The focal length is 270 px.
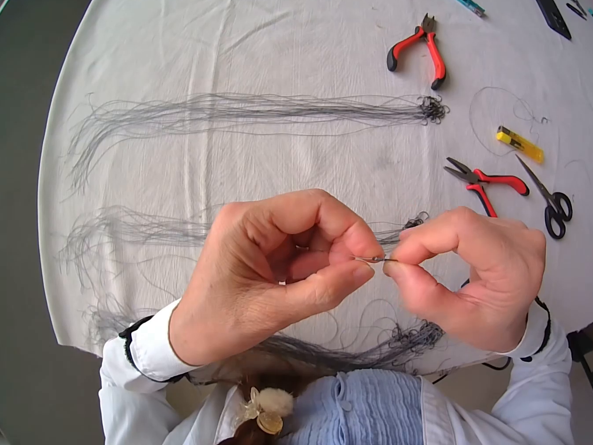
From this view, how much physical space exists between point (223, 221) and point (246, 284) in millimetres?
30

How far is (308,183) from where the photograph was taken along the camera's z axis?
10.38 inches

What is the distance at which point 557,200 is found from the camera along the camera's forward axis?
23.9 cm

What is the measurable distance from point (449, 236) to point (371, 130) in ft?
0.624

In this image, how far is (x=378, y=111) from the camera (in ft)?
0.841

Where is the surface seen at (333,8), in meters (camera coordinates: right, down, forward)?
(0.033, -0.265, 0.256)

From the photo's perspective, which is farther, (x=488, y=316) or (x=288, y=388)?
(x=288, y=388)

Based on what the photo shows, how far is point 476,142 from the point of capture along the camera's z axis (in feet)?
0.827

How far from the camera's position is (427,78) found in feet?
0.834

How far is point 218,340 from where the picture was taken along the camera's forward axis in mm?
115

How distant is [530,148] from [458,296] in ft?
0.949

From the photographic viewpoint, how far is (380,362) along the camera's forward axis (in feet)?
0.858

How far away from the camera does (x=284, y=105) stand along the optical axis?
262mm

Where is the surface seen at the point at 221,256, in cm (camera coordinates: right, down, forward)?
(-3.3, 1.4, 11.5)

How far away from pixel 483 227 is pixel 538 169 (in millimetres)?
295

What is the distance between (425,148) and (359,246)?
193mm

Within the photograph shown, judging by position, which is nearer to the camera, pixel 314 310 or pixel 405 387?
pixel 314 310

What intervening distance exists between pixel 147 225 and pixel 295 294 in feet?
0.771

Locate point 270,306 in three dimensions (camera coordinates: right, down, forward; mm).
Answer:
(-12, 36, 113)

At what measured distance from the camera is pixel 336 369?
10.41 inches
